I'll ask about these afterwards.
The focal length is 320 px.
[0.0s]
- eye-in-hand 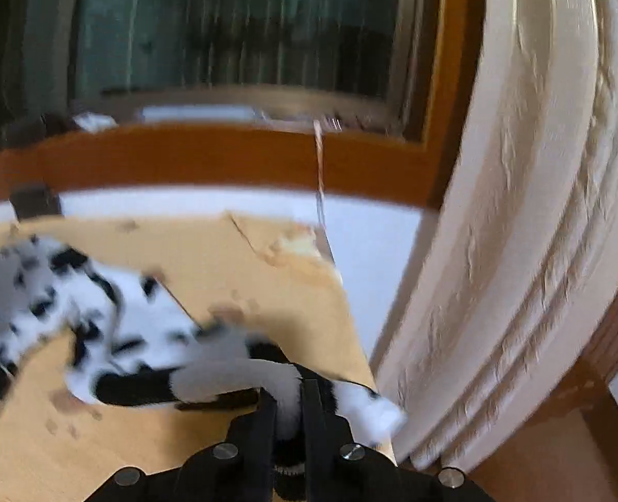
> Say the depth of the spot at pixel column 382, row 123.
486 mm
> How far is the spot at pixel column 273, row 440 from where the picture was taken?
79 mm
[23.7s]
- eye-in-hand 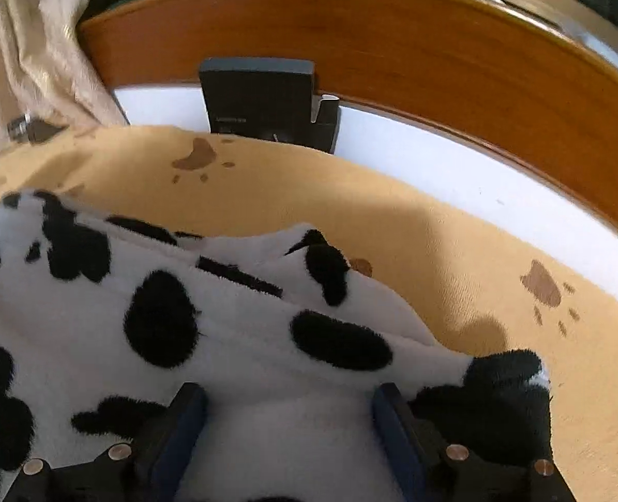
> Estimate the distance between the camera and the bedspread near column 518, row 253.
201 mm
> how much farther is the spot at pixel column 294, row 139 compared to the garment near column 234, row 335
153 mm
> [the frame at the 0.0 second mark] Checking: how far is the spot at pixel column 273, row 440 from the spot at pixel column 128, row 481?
43 mm
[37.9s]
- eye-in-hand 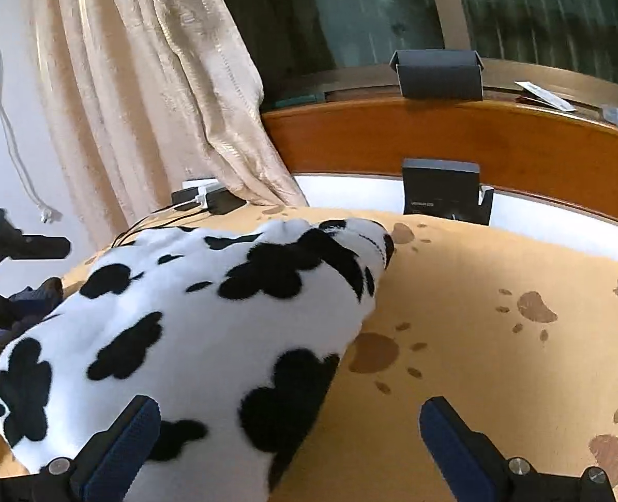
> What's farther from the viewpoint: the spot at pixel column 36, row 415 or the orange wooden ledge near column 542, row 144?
the orange wooden ledge near column 542, row 144
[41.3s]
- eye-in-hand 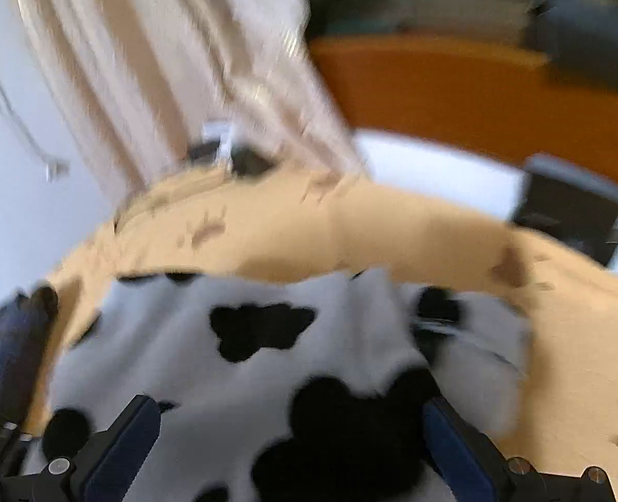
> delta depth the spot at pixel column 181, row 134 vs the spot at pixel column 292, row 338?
461 mm
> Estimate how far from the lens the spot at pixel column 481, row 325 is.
130 mm
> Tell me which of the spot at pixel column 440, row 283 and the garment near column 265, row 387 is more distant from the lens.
the spot at pixel column 440, row 283
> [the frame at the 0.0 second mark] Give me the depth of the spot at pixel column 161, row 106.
473 mm
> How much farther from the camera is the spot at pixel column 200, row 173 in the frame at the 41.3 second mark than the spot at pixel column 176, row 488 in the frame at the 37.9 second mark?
415 mm
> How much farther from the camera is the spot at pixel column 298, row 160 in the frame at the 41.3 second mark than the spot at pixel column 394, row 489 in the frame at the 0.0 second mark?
339 mm
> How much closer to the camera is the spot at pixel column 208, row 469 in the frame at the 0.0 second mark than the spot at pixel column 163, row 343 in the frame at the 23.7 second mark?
57 mm
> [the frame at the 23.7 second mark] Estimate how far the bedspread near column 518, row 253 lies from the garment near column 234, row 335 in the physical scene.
207 mm
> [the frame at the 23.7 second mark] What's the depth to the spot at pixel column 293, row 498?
80 mm
